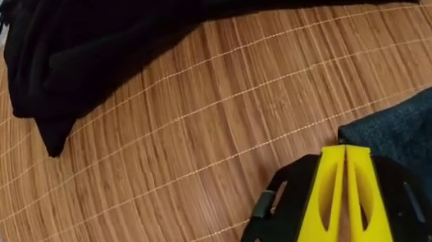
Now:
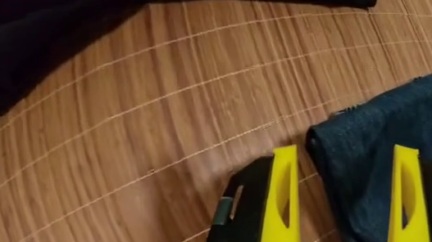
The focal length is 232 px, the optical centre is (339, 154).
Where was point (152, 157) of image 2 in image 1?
[209, 153]
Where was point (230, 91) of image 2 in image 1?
[278, 94]
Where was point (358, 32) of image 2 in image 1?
[409, 27]
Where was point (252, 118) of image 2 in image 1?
[298, 119]
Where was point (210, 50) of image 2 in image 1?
[259, 58]
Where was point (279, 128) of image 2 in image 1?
[325, 128]
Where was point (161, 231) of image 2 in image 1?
[214, 216]
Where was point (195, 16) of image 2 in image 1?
[244, 29]
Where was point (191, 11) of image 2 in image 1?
[240, 24]
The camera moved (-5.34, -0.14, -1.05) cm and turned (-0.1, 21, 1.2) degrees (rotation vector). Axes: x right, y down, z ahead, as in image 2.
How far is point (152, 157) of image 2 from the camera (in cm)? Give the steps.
In image 1: (209, 153)
Lens distortion: too large to triangulate
Depth ~ 21.3 cm
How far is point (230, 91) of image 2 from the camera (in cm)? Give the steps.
In image 1: (278, 94)
Lens distortion: too large to triangulate
Depth ~ 26.7 cm
